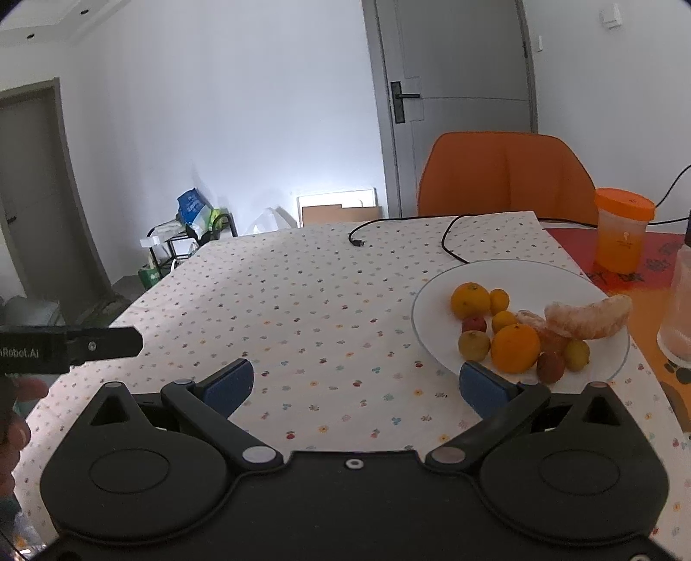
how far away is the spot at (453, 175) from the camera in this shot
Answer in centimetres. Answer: 71.0
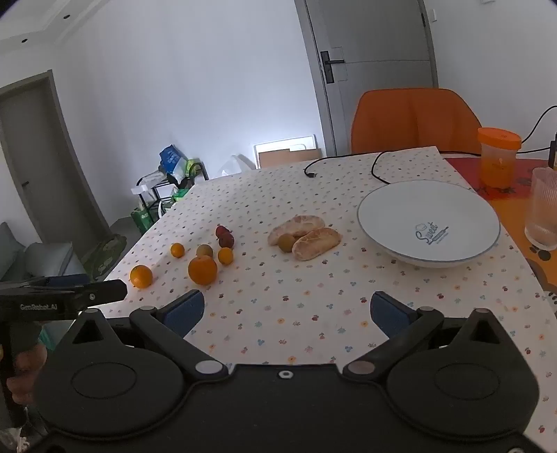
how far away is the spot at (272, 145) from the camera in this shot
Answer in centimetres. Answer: 185.2
